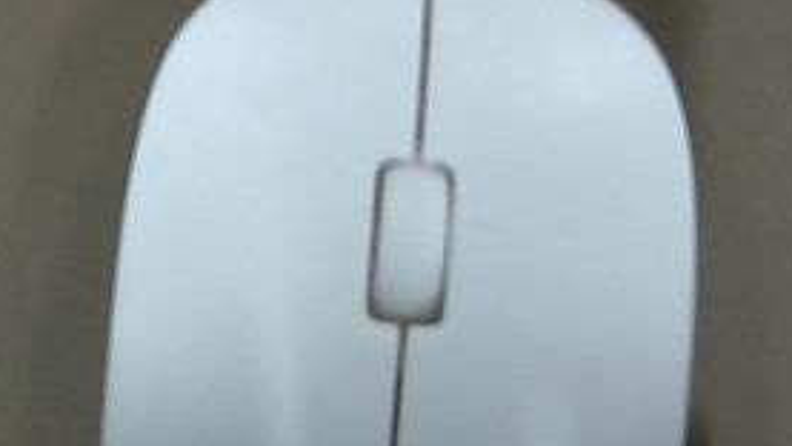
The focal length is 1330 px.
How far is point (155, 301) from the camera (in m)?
0.132
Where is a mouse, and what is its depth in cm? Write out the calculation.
Location: (404, 313)
Edge pixels: (110, 348), (686, 389)
Apparent size = √((686 - 110)² + (389 - 348)²) = 577 px
True size ≈ 5.8 cm
Distance = focal length × true size / apparent size = 1330 × 5.8 / 577 = 13.4 cm
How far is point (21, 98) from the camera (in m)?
0.149
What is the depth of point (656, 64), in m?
0.132
